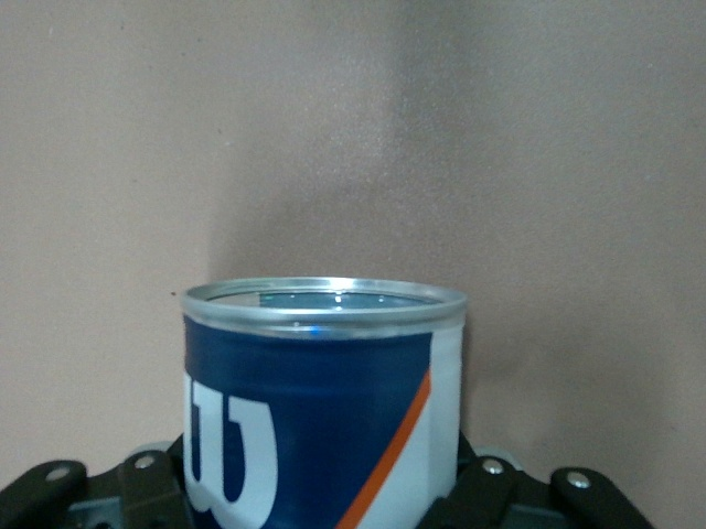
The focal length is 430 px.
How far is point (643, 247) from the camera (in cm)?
13.9
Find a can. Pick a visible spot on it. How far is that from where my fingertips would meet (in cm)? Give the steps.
Where the fingertips would meet: pixel (329, 430), depth: about 16.4 cm
Can: pixel (322, 380), depth: about 8.9 cm
Forward = object depth - fingertip depth = 8.9 - 16.4 = -7.5 cm
Right of the fingertips: about 0.3 cm
Down from the fingertips: about -3.9 cm
Distance = sqrt(forward^2 + right^2 + down^2) = sqrt((-7.5)^2 + 0.3^2 + (-3.9)^2) = 8.5 cm
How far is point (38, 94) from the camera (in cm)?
17.1
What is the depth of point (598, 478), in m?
0.103
